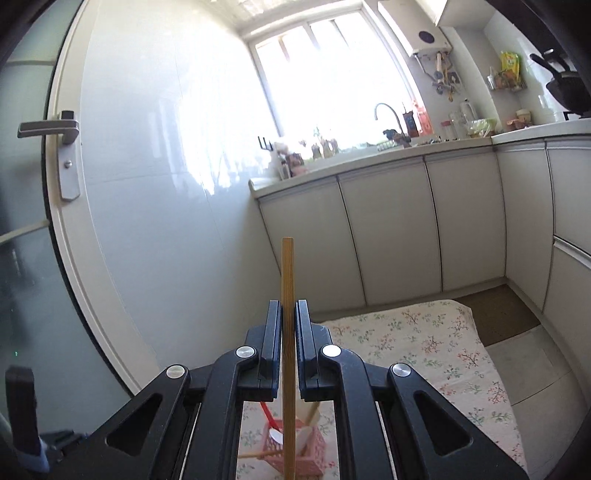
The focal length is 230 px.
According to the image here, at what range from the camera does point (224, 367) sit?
0.070m

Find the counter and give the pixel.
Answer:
(369, 155)

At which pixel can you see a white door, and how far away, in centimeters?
[129, 184], 47.1 centimeters

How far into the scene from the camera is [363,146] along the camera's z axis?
1.371 meters

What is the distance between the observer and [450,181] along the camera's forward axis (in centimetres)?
77.3

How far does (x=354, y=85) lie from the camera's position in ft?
4.307

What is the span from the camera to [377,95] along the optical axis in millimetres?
1282

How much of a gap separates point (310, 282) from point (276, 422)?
893 millimetres

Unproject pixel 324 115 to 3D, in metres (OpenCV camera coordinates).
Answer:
(0.267, -1.001, 1.461)

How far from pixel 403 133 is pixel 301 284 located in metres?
1.068

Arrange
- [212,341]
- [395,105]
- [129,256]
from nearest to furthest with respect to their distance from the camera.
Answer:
[129,256] → [212,341] → [395,105]

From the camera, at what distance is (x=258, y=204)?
1105 millimetres

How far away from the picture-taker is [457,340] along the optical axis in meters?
0.380

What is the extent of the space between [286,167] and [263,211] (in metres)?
0.439

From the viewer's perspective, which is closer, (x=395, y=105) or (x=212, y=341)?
(x=212, y=341)

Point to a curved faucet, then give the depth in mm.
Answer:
[399,125], 1091 mm

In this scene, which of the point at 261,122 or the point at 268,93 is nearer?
the point at 261,122

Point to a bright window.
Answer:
(325,74)

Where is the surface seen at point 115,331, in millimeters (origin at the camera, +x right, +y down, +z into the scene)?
(-291, 137, 280)

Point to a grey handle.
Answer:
(48, 129)

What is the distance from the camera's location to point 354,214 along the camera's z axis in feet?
3.173

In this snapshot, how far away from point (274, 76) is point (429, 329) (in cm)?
196.5
